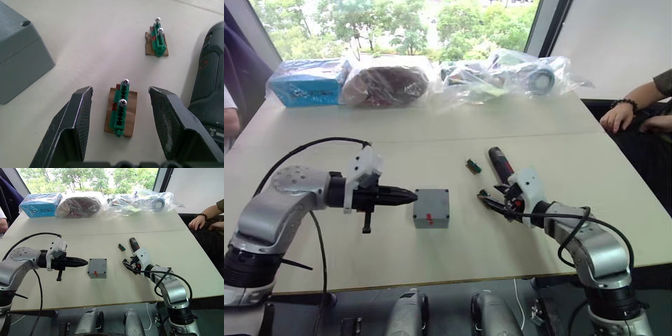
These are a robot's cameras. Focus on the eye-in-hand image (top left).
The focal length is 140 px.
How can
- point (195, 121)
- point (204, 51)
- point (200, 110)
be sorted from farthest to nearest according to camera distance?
1. point (204, 51)
2. point (200, 110)
3. point (195, 121)

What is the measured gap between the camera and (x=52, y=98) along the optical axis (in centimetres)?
13.5

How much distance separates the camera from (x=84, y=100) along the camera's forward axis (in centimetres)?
7.7

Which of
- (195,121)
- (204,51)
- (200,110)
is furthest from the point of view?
(204,51)

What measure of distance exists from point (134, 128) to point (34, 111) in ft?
0.308

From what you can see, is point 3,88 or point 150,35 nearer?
point 3,88

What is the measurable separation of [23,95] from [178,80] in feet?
0.518

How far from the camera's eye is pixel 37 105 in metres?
0.131

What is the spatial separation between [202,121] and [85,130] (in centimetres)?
7.8

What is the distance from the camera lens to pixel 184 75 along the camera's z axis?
5.42 inches

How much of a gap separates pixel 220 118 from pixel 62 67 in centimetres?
15.0

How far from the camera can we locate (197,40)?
16.1 cm

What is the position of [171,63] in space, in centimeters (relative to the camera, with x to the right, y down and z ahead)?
(6.4, -2.1, 14.7)

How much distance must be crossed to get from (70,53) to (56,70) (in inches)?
1.10

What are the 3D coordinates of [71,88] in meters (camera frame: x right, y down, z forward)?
(-0.041, 0.006, 0.139)

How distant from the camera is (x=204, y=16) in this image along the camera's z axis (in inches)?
7.30

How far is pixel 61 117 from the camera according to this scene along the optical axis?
64mm

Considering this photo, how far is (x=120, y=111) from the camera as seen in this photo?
0.111m

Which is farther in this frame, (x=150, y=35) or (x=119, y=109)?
(x=150, y=35)

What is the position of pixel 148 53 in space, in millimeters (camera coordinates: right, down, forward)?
(42, -33, 156)

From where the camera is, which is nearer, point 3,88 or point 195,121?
point 195,121

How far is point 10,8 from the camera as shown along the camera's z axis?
0.422 feet

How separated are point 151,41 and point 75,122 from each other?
0.446 ft
